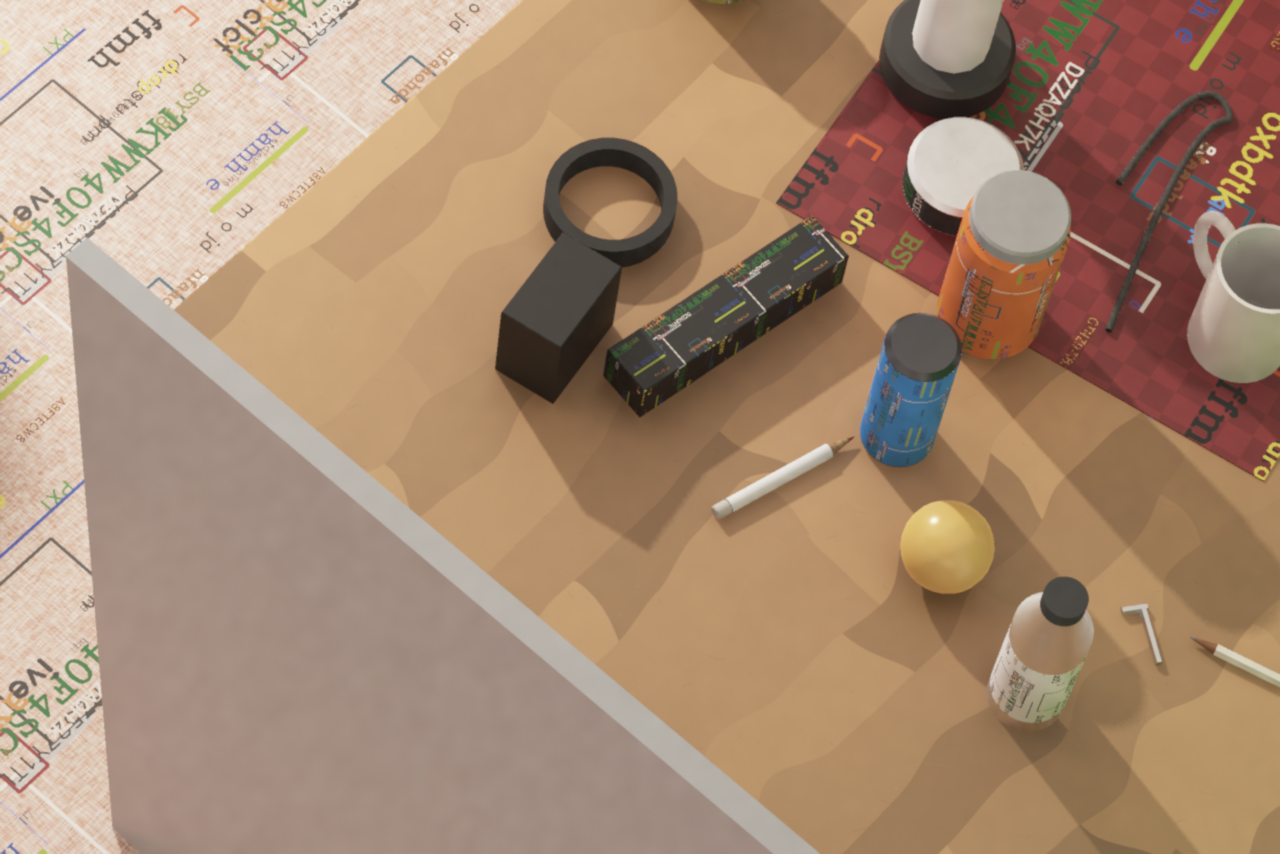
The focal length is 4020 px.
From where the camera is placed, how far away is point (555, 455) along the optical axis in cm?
280.4

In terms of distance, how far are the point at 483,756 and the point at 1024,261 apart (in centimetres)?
50.0

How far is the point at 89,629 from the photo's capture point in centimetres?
361.3

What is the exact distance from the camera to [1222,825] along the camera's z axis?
2.715 m

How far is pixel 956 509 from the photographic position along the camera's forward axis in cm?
274.2

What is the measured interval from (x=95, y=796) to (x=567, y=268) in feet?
3.194

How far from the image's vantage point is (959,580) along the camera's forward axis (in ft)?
8.982

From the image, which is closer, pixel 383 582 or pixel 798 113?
pixel 383 582

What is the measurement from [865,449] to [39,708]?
3.425ft

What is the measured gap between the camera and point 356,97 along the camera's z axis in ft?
12.799

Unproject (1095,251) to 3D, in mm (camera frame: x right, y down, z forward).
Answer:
(330, -127, 2918)

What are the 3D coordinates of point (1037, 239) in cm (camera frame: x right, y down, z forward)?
(27.1, -12.8, 274.5)

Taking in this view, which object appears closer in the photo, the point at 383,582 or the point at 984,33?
the point at 383,582

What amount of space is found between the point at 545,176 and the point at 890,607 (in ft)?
1.356

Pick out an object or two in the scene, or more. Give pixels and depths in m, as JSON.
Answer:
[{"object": "can", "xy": [954, 168], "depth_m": 2.900}, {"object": "ball", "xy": [947, 547], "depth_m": 2.728}]

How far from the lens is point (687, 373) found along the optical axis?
2.819m

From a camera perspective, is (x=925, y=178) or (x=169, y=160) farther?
(x=169, y=160)

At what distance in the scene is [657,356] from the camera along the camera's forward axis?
2803mm
